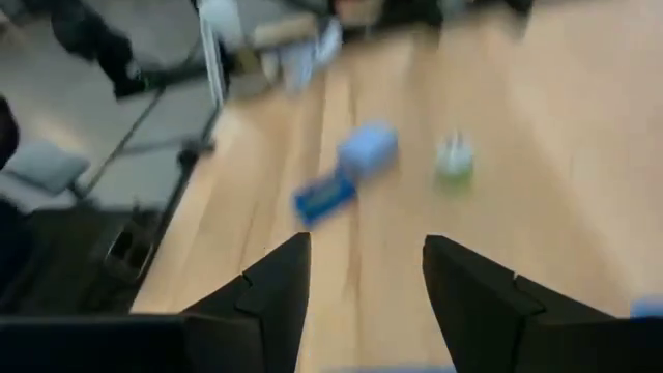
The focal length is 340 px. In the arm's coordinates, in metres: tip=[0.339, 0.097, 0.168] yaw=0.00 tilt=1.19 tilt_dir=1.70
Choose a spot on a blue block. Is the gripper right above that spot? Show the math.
Blue block: pixel (369, 150)
Where the gripper would land: below the image
Gap right in the image ≈ -0.012 m
Gap up in the image ≈ 0.217 m
Image right, in the arm's axes = (cos(yaw), sin(yaw)) = (cos(0.00), sin(0.00)) = (1.000, 0.000)
Image up, in the arm's axes = (-sin(yaw), cos(yaw)) = (0.000, 1.000)
Move = gap right * image right + gap up * image up = -0.012 * (1.000, 0.000) + 0.217 * (0.000, 1.000) = (-0.012, 0.217) m
New position = tip + move = (0.339, 0.097) + (-0.012, 0.217) = (0.327, 0.314) m
Distance to move = sqrt((-0.012)^2 + 0.217^2) = 0.217 m
Lined up (within 0.02 m)? 0.217 >= 0.02, so no
